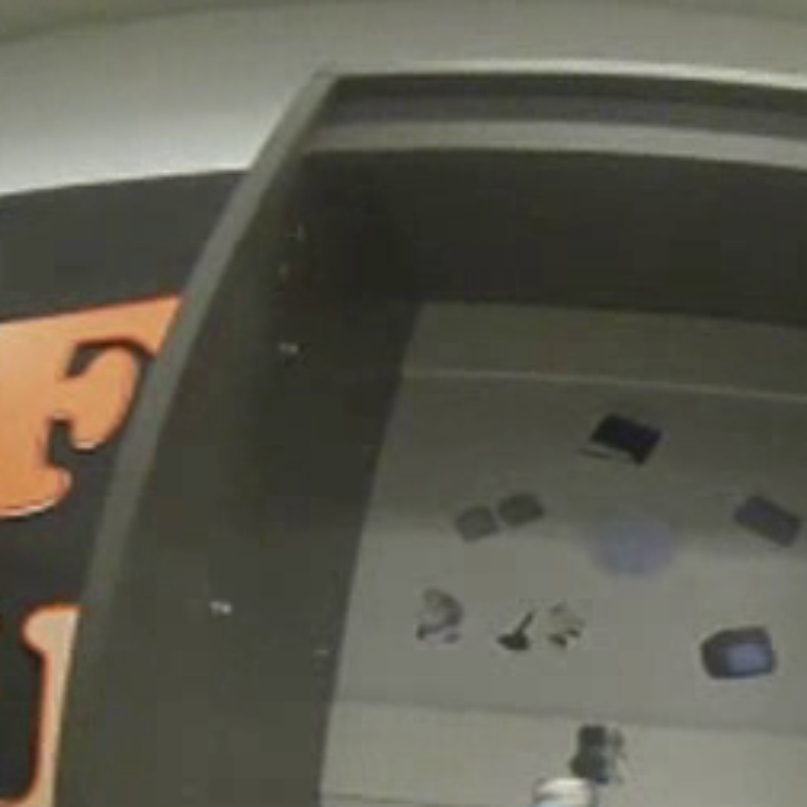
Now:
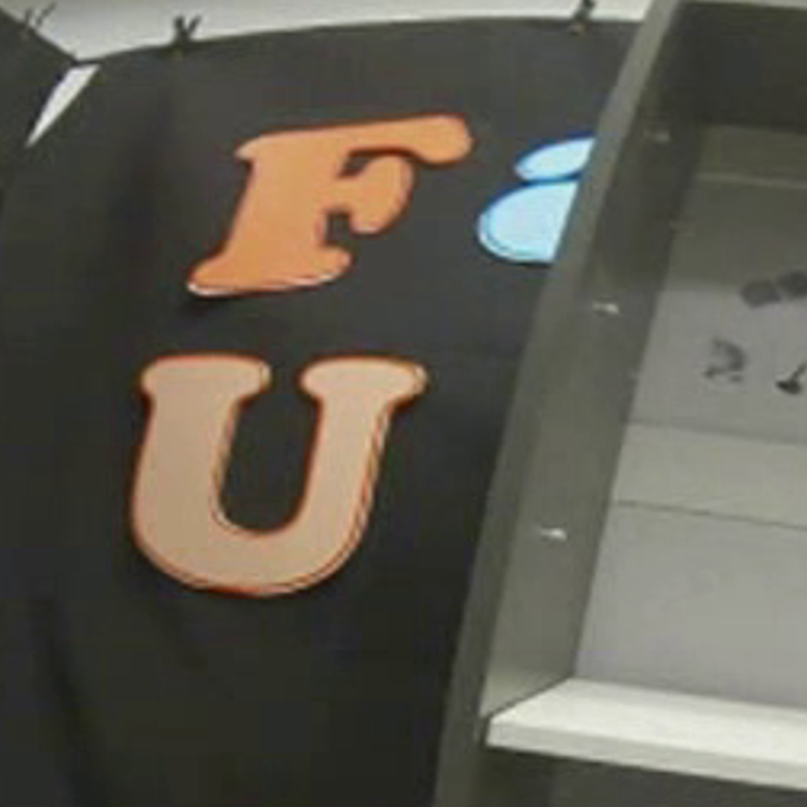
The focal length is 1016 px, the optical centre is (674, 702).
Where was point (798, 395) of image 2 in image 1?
[526, 652]
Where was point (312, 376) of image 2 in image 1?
[33, 624]
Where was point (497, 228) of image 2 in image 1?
hidden
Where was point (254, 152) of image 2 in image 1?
out of view
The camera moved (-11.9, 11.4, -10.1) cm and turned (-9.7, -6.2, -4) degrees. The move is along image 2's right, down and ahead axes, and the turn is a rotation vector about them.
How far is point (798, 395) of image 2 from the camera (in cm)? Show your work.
Match in image 1: (526, 652)
Lens distortion: too large to triangulate
Depth ≈ 75.7 cm
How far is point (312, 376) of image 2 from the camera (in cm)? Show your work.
Match in image 1: (33, 624)
Lens distortion: too large to triangulate
Depth ≈ 95.0 cm
